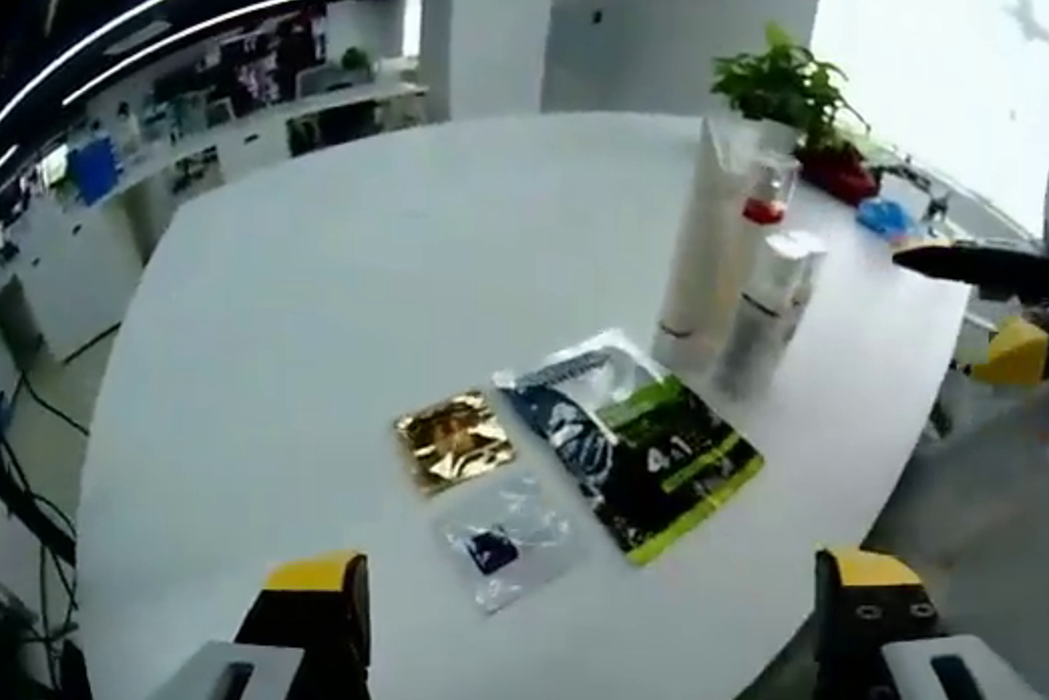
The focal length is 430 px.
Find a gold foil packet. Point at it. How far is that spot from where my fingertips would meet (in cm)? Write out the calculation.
Where the fingertips would meet: pixel (570, 541), depth ~ 12.4 cm
Gold foil packet: pixel (455, 439), depth ~ 25.9 cm
Ahead = object depth - fingertip depth = 25.9 - 12.4 = 13.5 cm
Right of the fingertips ~ -7.5 cm
Down from the fingertips ~ -1.1 cm
Straight-line distance = sqrt(ahead**2 + right**2 + down**2) = sqrt(13.5**2 + (-7.5)**2 + (-1.1)**2) = 15.5 cm
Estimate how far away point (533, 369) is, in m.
0.308
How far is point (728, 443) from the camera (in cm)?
26.9
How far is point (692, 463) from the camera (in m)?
0.256
